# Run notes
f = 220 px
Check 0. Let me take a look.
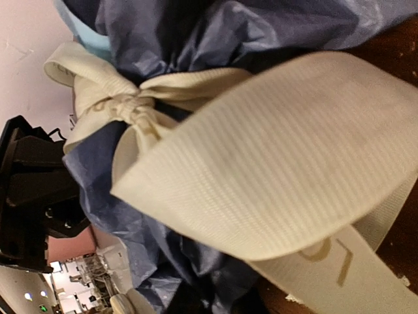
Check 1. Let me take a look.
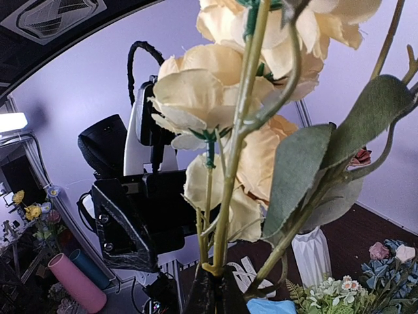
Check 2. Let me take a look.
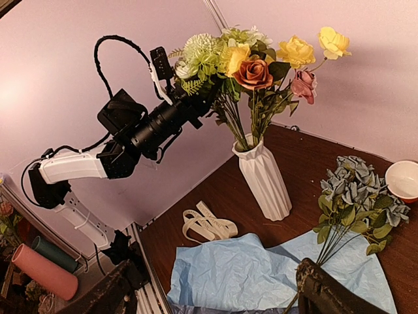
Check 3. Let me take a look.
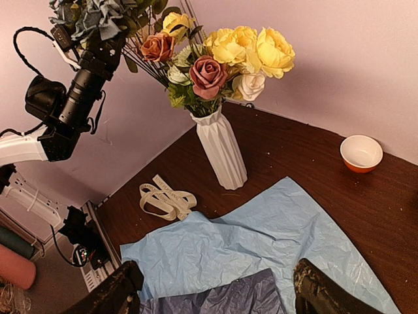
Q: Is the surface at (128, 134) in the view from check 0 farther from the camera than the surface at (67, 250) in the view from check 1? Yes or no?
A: No
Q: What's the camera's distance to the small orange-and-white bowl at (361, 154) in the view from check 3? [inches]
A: 19.8 inches
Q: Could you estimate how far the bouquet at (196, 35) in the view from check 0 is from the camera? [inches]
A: 2.4 inches
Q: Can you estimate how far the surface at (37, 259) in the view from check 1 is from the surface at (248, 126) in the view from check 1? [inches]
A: 159.6 inches
